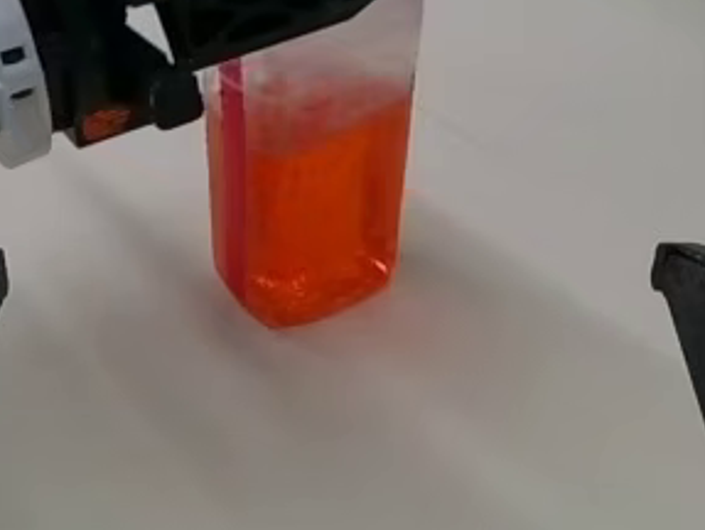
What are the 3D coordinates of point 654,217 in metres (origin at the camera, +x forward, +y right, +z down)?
(0.368, 0.110, -0.018)

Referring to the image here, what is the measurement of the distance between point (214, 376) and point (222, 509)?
0.159ft

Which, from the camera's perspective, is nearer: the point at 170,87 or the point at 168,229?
the point at 170,87

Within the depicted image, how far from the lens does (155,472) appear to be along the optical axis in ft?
0.859

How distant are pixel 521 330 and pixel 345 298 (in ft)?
0.186

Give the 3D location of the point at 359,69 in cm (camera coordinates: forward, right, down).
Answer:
(27.6, 0.2, -5.6)

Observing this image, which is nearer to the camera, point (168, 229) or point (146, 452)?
point (146, 452)

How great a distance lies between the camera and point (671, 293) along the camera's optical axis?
108 millimetres

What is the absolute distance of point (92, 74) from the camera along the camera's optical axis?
221mm

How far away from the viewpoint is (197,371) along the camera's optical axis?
0.293 m

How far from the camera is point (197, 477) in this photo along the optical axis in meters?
0.262

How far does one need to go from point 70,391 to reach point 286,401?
0.210 feet

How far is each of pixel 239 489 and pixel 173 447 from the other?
0.023 meters

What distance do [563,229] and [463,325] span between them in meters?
0.067

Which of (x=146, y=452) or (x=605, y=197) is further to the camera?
(x=605, y=197)

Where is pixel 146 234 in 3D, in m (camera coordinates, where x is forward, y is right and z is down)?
(0.345, -0.074, -0.011)

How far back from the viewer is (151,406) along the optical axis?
28.1 centimetres

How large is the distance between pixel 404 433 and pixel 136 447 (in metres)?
0.075

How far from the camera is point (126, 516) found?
24.9cm

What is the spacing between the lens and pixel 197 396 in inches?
11.21

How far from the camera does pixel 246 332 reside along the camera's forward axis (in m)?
0.308
